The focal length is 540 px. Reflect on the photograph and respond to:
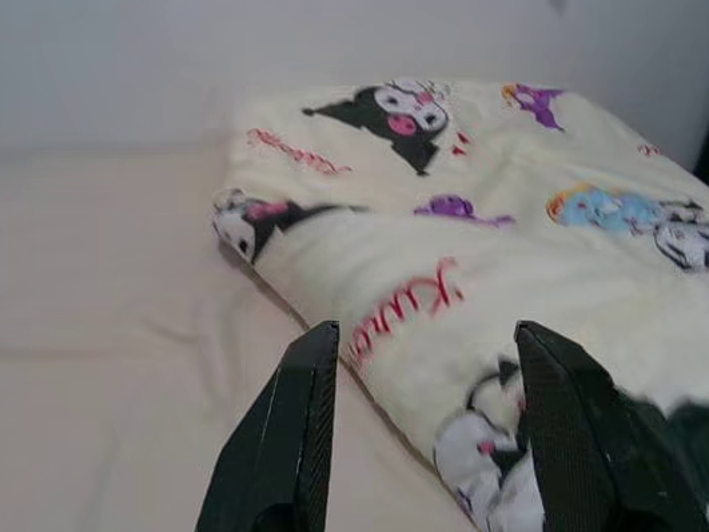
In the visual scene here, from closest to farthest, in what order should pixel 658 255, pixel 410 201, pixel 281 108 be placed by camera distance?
pixel 658 255, pixel 410 201, pixel 281 108

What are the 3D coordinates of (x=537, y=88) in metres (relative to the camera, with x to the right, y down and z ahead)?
(0.306, -0.296, 0.896)

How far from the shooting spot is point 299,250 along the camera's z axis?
493 mm

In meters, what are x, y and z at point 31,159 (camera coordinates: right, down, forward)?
(-0.504, -0.166, 0.865)

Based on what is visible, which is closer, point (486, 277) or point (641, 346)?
point (641, 346)

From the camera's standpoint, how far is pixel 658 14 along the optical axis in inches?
36.15

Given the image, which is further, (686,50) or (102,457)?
(686,50)

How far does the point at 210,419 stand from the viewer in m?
0.428

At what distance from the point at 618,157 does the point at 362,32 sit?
0.440 metres

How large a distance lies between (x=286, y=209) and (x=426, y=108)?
381mm

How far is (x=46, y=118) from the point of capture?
87.8cm

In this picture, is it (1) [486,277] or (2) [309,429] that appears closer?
(2) [309,429]

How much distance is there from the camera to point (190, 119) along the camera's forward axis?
90.2 centimetres

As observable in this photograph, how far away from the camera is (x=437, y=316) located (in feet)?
1.316

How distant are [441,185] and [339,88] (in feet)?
0.888

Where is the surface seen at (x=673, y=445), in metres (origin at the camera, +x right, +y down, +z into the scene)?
(0.168, 0.094, 0.277)

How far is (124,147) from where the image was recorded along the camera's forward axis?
35.29 inches

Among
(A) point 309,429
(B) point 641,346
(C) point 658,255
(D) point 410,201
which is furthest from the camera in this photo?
(D) point 410,201

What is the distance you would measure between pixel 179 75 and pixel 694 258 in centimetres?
76.4

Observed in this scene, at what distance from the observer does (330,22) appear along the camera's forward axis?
2.819ft

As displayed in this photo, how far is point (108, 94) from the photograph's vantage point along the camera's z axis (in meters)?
0.869

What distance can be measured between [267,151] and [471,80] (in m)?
0.420
